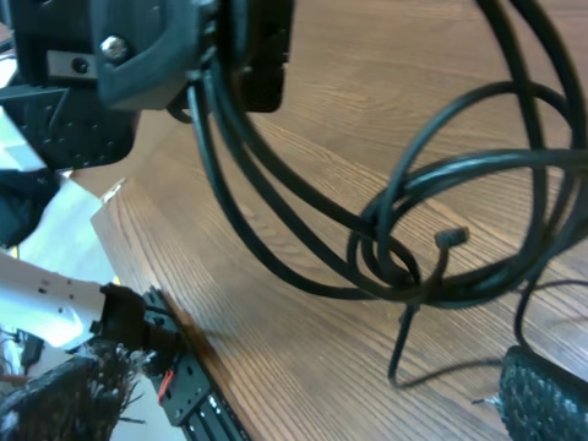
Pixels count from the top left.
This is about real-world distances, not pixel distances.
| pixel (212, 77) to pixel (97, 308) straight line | 427mm |
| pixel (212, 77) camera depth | 101mm |
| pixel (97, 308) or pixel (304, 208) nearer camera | Pixel (97, 308) |
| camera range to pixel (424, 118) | 602mm |
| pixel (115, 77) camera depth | 133mm |
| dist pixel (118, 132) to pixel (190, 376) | 386mm |
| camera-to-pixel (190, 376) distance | 535mm |
